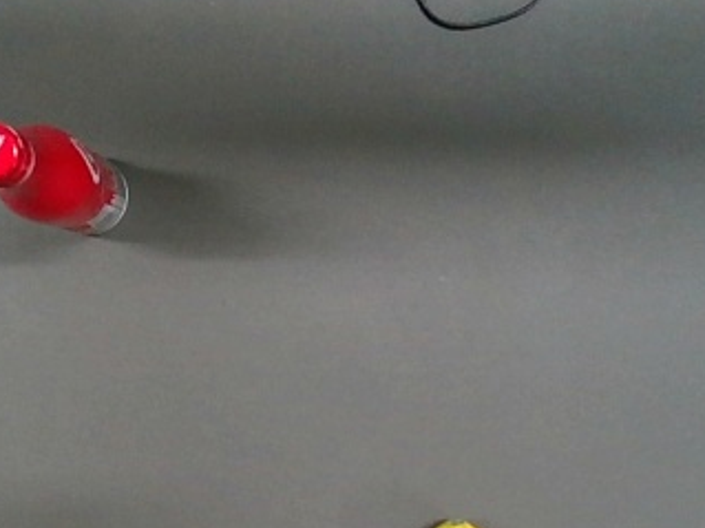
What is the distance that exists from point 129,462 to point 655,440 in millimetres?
369

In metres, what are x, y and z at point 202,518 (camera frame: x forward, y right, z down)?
(0.600, -0.106, 0.180)

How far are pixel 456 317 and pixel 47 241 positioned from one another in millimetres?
287

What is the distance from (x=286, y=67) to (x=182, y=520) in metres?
0.322

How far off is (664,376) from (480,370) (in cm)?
12.7

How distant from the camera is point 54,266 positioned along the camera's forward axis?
59.1cm

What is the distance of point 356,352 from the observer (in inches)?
23.98

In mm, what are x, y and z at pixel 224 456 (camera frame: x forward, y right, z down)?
(602, -90, 135)

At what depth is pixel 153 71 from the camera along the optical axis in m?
0.599

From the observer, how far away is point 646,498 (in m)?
0.628

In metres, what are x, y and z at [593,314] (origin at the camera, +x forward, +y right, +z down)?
(0.625, 0.165, 0.036)

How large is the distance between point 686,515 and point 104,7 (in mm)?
532

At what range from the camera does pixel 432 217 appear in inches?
24.19

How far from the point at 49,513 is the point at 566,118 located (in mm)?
451

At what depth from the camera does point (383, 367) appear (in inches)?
24.04

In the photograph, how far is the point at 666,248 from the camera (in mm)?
629

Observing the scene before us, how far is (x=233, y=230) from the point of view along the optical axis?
0.602m

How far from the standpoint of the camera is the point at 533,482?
24.44 inches
